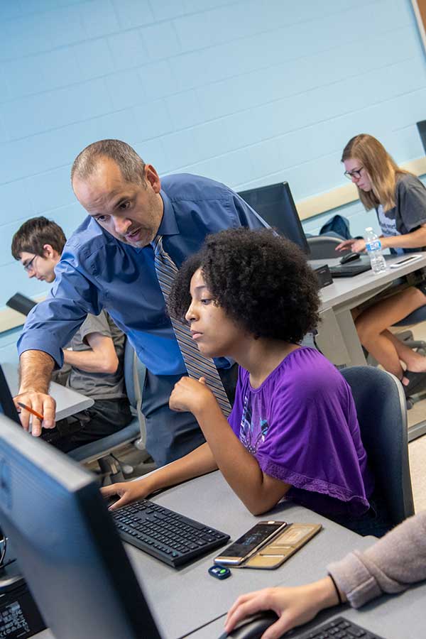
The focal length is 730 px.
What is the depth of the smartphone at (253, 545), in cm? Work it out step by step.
Edge pixels: (223, 565), (276, 521)
Real size across the line of sight ≈ 11.8 cm
Apparent size = √((276 − 223)² + (565 − 521)²) = 69 px
Depth = focal length × real size / apparent size = 730 × 11.8 / 69 = 124.8 cm
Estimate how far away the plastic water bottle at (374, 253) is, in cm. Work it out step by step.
Edge pixels: (368, 227), (380, 273)
Real size across the line of sight ≈ 21.6 cm
Apparent size = √((380 − 368)² + (273 − 227)²) = 48 px
Depth = focal length × real size / apparent size = 730 × 21.6 / 48 = 328.5 cm
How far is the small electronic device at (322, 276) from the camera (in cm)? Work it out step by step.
Edge pixels: (320, 265), (327, 286)
Real size across the line of sight ≈ 9.8 cm
Apparent size = √((327 − 320)² + (286 − 265)²) = 22 px
Depth = focal length × real size / apparent size = 730 × 9.8 / 22 = 325.2 cm
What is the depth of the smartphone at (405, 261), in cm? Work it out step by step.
Edge pixels: (389, 267), (421, 253)
Real size across the line of sight ≈ 15.9 cm
Apparent size = √((421 − 389)² + (267 − 253)²) = 35 px
Depth = focal length × real size / apparent size = 730 × 15.9 / 35 = 331.6 cm
